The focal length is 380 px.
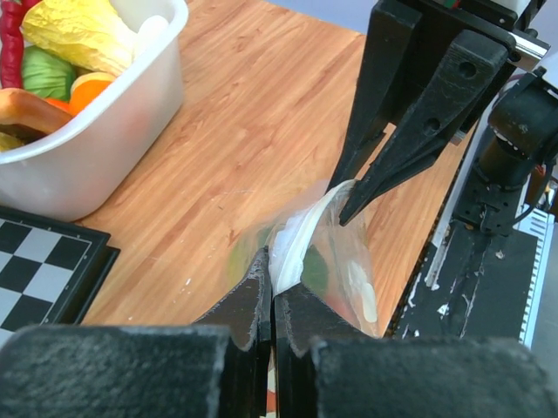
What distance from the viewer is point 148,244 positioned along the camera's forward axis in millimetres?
446

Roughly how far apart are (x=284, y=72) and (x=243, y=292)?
60.5cm

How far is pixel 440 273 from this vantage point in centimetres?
43.6

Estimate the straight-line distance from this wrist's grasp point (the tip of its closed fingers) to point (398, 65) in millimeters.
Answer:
111

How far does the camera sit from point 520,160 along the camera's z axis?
1.529 feet

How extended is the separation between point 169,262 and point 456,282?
330 millimetres

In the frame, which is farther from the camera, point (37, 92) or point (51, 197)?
point (37, 92)

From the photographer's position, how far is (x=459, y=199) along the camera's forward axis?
49.3cm

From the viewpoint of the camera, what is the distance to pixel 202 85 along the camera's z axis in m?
0.619

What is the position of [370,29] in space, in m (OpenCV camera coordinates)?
(0.044, -0.086, 0.180)

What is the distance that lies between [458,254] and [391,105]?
31.3 cm

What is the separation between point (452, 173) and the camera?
1.725ft

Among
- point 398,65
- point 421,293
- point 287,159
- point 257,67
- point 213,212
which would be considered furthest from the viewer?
point 257,67

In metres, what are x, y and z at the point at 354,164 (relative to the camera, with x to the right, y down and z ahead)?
(0.043, -0.026, 0.217)

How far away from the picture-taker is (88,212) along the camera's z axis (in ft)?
1.493

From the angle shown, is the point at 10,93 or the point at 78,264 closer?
the point at 10,93

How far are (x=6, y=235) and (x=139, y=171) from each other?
0.171 metres

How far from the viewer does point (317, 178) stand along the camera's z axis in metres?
0.514

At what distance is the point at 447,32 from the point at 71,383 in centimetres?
19.3

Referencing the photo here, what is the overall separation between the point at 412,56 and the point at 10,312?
0.406 m

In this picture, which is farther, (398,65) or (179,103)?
(179,103)

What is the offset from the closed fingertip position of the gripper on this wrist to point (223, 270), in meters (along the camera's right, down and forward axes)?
(-0.061, 0.051, 0.281)

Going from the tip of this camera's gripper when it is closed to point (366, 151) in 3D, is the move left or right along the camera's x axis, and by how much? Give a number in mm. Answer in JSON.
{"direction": "right", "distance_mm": 52}

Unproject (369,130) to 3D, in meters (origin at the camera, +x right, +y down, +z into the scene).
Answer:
(0.049, -0.043, 0.206)

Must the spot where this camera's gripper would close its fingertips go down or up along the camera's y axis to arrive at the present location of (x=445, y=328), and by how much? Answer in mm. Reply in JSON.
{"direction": "down", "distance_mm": 109}

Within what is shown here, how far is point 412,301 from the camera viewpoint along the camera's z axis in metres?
0.417

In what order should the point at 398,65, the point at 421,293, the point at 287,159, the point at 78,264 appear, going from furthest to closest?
the point at 287,159 > the point at 421,293 > the point at 78,264 > the point at 398,65
